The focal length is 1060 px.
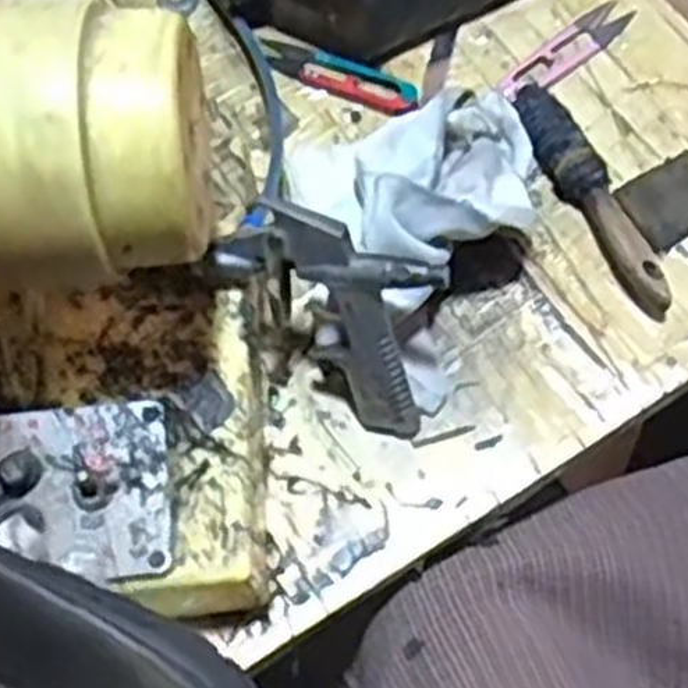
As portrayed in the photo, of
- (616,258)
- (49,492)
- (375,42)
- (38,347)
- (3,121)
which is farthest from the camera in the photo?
(375,42)

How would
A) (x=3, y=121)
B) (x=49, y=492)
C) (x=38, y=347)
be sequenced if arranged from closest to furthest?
(x=3, y=121)
(x=49, y=492)
(x=38, y=347)

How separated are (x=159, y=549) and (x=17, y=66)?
18.4cm

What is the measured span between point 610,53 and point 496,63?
67 mm

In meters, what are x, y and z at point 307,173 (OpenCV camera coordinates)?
(-0.019, -0.088, 0.549)

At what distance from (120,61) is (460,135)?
0.780ft

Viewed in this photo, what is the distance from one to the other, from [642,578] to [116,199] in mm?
285

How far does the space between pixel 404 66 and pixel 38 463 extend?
31.1 centimetres

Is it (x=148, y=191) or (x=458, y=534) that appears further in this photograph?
(x=458, y=534)

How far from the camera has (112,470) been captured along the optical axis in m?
0.418

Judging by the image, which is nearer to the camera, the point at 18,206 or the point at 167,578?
the point at 18,206

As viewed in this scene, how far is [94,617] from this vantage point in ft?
0.941

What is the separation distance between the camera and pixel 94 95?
34.3 cm

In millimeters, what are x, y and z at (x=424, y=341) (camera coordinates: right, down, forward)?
(39, -1, 507)

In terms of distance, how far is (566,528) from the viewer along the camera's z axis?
494mm

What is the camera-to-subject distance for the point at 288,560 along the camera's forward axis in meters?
0.473

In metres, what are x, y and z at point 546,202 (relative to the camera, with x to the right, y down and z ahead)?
(0.107, -0.075, 0.552)

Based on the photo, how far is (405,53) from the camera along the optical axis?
0.604 metres

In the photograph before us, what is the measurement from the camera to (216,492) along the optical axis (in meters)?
0.432

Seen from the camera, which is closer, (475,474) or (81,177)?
(81,177)

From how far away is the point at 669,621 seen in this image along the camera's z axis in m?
0.476

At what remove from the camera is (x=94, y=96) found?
34.3 centimetres

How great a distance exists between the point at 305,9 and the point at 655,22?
0.666ft
